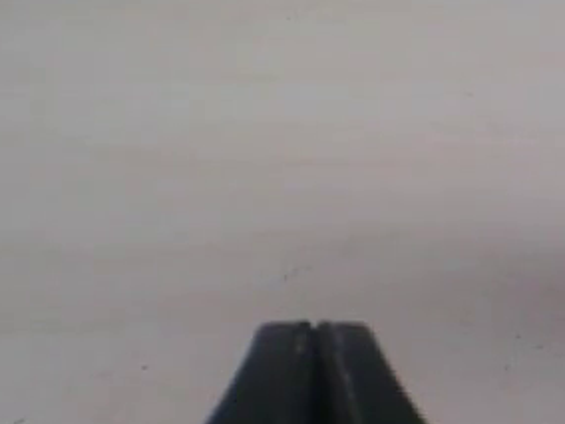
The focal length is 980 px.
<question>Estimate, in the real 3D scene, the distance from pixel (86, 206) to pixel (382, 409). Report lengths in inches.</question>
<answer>about 13.3 in</answer>
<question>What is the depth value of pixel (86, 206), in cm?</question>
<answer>about 42.0 cm</answer>
